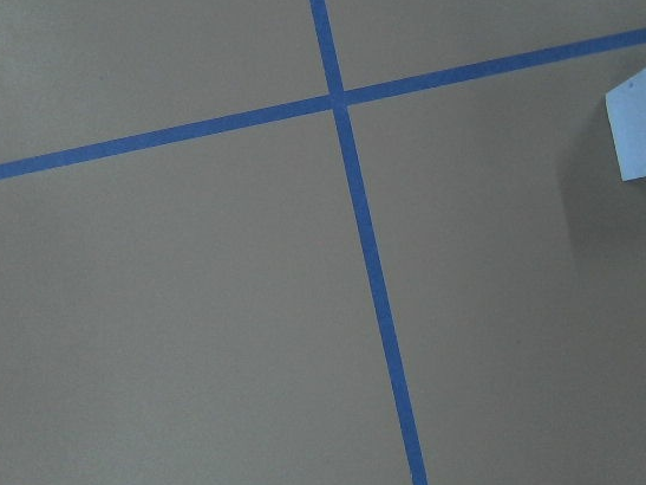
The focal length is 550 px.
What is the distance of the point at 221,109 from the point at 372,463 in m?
0.259

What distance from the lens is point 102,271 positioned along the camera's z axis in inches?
14.74

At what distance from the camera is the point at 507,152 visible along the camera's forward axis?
36.5 centimetres

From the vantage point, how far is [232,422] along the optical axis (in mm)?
374

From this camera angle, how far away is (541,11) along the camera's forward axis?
14.27 inches

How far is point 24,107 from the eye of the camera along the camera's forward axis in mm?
374

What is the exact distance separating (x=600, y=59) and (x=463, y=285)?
179 mm

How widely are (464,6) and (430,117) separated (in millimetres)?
78

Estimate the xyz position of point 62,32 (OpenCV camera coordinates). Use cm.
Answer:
(-17.5, -14.1, 37.2)

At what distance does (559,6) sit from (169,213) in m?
0.298

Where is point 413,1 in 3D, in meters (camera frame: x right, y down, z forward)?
(0.061, -0.162, 0.365)

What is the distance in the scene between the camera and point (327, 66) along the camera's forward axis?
1.206 ft

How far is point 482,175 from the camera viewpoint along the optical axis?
366mm

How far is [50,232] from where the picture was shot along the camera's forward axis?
37.5cm

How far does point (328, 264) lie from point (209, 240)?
0.082m

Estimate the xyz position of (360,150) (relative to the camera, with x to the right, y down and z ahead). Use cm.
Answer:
(2.6, -6.2, 36.8)

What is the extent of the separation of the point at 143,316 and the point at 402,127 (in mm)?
216

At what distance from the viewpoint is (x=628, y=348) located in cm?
36.5
